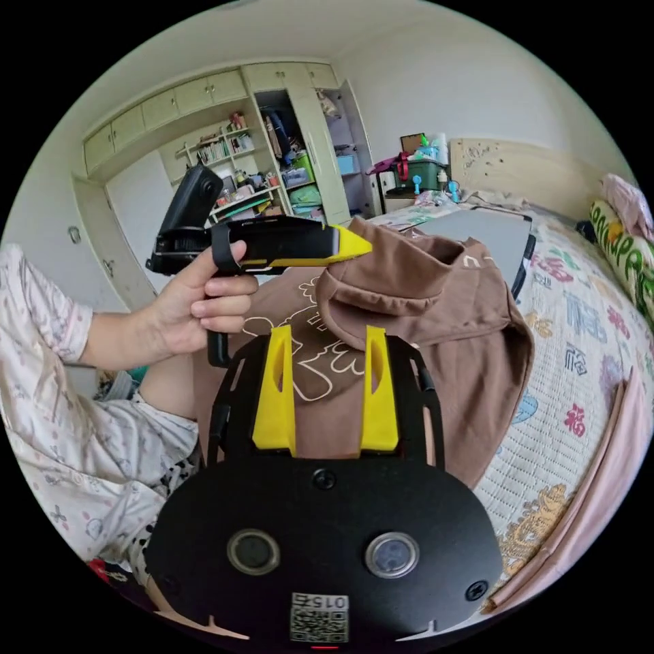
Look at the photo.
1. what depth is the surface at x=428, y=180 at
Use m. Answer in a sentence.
Along the camera's viewing axis, the surface at x=428, y=180 is 1.61 m out.
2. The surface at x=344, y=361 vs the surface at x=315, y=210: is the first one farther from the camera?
No
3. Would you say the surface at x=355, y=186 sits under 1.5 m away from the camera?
No
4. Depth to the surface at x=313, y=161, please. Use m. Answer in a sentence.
The distance between the lens and the surface at x=313, y=161 is 2.12 m.
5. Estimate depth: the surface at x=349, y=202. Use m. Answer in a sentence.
The distance between the camera and the surface at x=349, y=202 comes out to 2.98 m.
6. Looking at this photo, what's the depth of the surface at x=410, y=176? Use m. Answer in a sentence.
The camera is separated from the surface at x=410, y=176 by 1.72 m.
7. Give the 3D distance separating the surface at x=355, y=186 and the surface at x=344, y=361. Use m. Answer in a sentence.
Measured point to point, the surface at x=355, y=186 and the surface at x=344, y=361 are 3.62 m apart.
